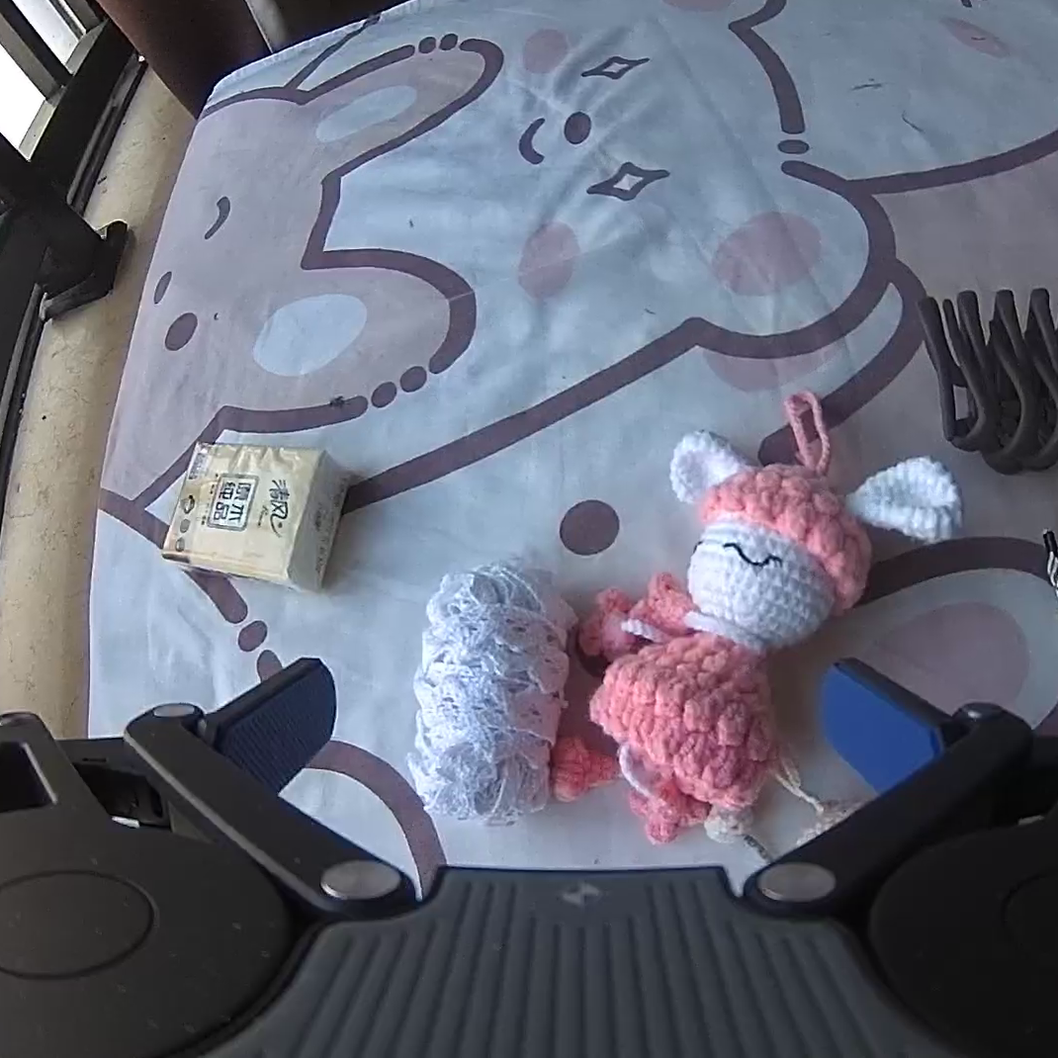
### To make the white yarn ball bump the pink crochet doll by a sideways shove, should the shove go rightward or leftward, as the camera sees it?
rightward

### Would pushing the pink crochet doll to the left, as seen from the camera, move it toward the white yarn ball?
yes

